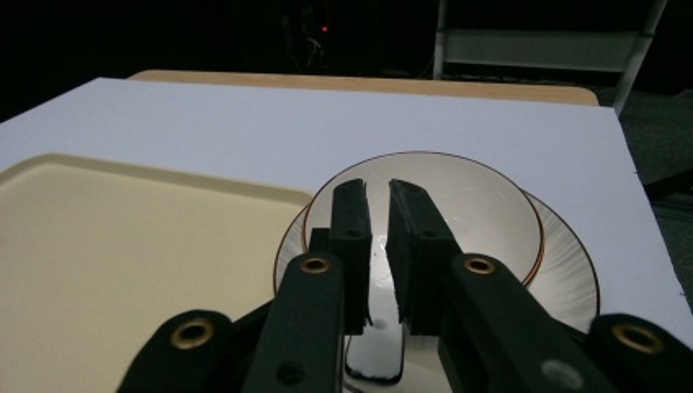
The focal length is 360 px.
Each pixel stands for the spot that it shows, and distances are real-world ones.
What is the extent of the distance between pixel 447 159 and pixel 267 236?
0.150 metres

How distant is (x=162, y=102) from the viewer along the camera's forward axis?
51.5 cm

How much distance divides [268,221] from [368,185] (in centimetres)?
11.2

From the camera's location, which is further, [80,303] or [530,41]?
[530,41]

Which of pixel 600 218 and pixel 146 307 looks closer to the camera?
pixel 146 307

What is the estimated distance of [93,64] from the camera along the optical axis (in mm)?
1081

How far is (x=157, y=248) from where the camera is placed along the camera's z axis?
11.15 inches

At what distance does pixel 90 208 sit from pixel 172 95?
260mm

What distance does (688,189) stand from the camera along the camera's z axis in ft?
3.573

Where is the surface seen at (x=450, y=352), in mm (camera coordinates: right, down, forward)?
(21, 31, 70)

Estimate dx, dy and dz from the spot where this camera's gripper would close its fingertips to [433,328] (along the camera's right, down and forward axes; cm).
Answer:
(1.1, 2.3, -3.2)

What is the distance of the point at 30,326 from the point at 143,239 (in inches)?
3.44

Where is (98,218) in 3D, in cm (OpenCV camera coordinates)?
(-22.4, 2.0, 31.9)

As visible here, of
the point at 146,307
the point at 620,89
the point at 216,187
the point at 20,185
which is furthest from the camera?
the point at 620,89

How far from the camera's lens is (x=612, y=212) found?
26.8 cm

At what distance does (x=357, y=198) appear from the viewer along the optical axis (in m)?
0.099

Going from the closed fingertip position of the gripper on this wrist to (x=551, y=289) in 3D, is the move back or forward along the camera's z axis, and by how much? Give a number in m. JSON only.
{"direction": "forward", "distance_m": 0.092}

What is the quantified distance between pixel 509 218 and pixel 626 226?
0.137 meters

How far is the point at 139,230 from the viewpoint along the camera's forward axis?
30.2 cm

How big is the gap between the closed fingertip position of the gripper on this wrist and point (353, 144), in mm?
270

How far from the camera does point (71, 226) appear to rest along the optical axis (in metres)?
0.315

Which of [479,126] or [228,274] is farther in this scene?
[479,126]

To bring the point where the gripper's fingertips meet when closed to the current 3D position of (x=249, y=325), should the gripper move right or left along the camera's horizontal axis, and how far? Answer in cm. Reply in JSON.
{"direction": "left", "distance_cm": 2.7}

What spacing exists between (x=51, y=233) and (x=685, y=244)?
1.385m

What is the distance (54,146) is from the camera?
44.3 cm

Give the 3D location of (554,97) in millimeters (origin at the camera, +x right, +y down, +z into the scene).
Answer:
(267, -126, 451)

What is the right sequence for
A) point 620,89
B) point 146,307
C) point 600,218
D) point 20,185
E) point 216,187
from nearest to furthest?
point 146,307 < point 600,218 < point 216,187 < point 20,185 < point 620,89
